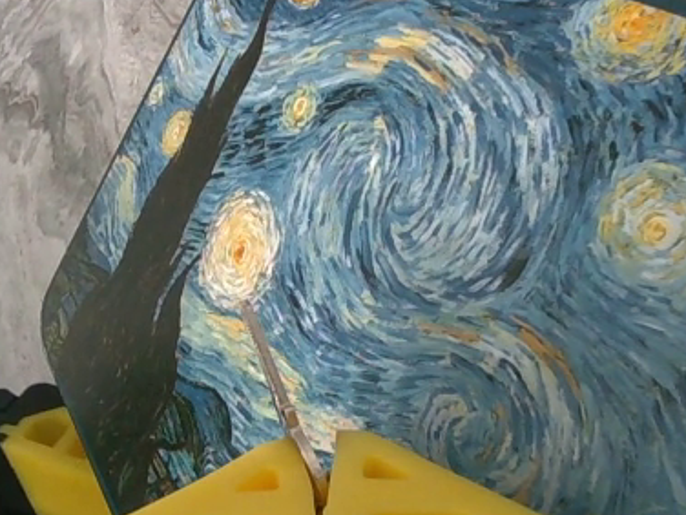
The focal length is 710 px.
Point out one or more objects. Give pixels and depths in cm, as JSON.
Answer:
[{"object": "key", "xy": [278, 386], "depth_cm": 11.9}, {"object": "box lid", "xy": [509, 207], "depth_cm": 9.7}]

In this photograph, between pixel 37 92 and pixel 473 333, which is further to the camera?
pixel 37 92

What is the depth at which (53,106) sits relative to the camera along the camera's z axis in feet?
1.302

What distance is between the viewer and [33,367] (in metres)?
0.343

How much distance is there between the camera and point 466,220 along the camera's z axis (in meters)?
0.101

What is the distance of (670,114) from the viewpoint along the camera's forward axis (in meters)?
0.085

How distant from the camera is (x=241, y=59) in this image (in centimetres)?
14.7

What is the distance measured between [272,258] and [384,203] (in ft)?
0.084

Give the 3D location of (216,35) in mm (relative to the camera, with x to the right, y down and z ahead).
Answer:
(-28, -49, 155)

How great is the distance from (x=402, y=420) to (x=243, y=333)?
0.039 m

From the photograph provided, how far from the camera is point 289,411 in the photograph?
11.5 cm

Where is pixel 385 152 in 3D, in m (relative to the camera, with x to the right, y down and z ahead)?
(0.007, -0.017, 0.114)

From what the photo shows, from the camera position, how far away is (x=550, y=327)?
9.0 cm

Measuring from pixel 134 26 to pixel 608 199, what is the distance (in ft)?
1.042

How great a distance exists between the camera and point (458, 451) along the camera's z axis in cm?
9.5

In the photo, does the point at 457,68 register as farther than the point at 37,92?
No

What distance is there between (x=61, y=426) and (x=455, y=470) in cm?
13.8

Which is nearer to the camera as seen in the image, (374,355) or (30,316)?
(374,355)
